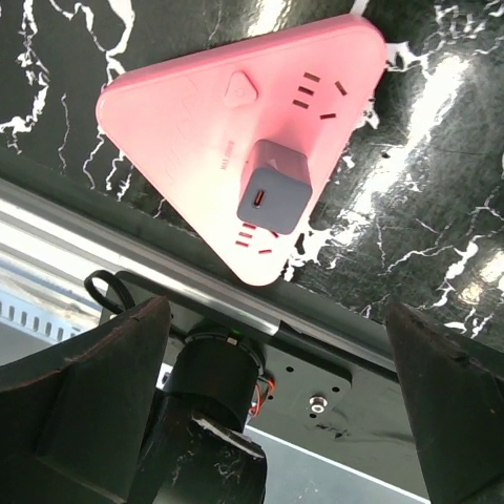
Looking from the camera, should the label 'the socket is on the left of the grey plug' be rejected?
no
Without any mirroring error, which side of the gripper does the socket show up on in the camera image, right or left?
left
